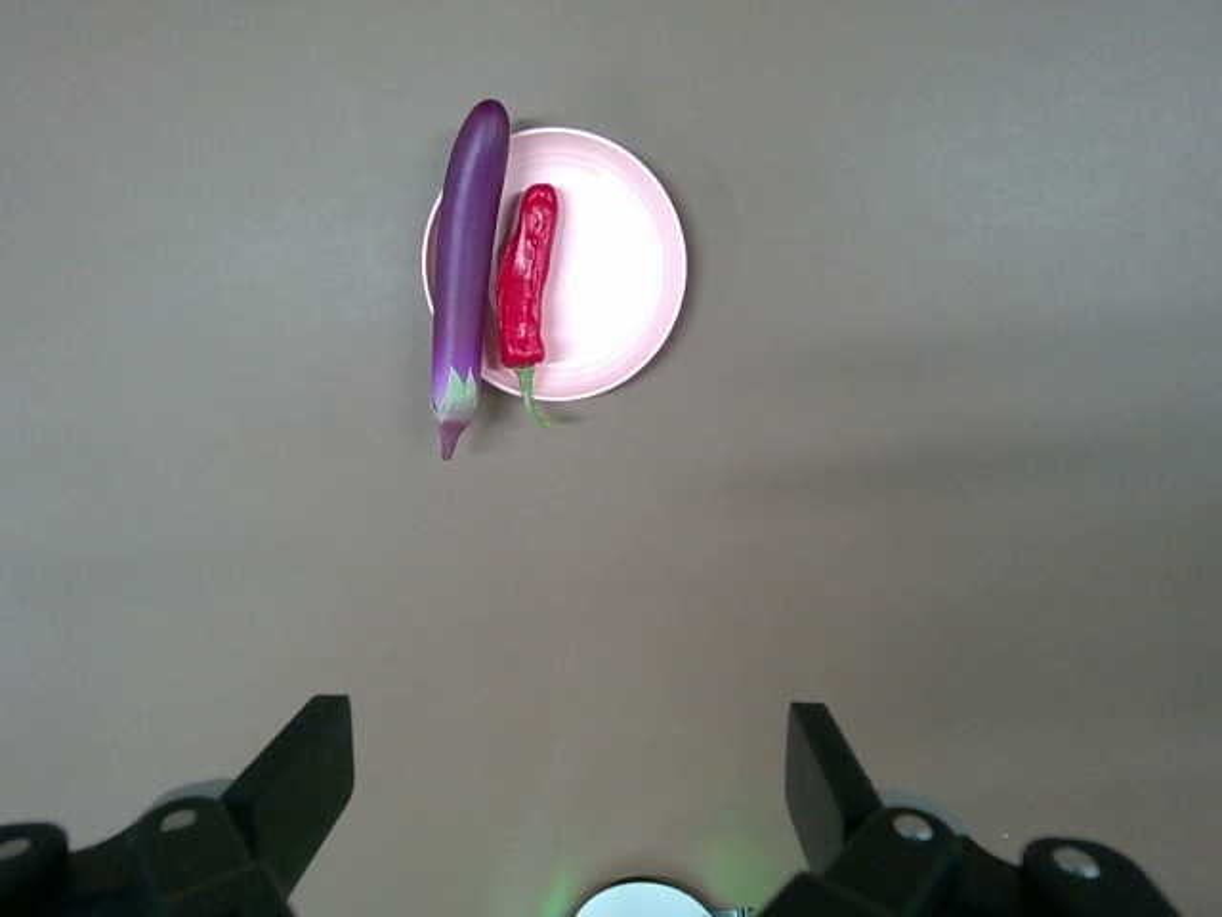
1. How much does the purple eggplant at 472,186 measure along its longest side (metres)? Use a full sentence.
The overall length of the purple eggplant at 472,186 works out to 0.242m.
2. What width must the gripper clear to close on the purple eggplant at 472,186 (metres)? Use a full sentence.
The physical width of the purple eggplant at 472,186 comes out to 0.038m.
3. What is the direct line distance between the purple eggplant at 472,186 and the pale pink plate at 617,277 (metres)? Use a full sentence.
The pale pink plate at 617,277 lies at a distance from the purple eggplant at 472,186 of about 0.130m.
